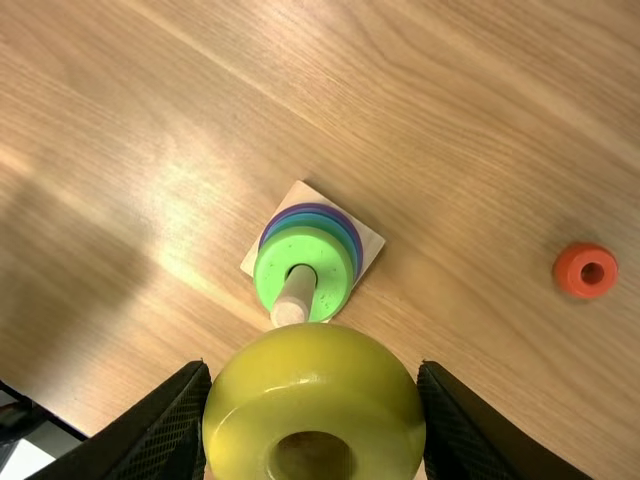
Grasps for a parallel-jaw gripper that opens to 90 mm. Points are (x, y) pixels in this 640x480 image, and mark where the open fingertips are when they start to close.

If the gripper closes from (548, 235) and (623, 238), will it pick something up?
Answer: No

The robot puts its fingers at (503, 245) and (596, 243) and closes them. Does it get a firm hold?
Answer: No

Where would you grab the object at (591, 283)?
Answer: [[565, 305], [594, 230]]

